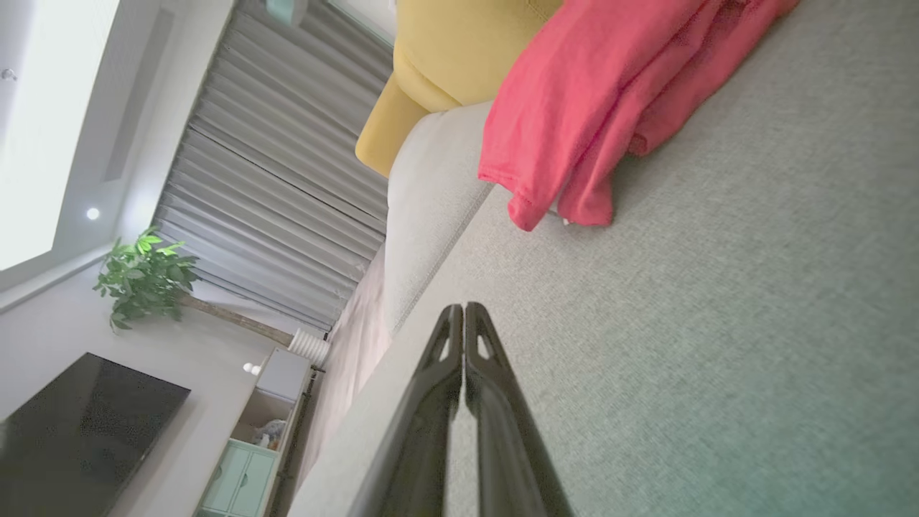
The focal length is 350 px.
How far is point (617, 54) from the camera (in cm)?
19.1
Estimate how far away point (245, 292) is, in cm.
391.7
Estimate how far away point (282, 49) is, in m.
3.069
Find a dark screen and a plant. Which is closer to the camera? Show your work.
Dark screen: at (80, 431), depth ≈ 193.4 cm
Plant: at (143, 276), depth ≈ 273.9 cm
Comparison: 193.4 < 273.9
Answer: dark screen
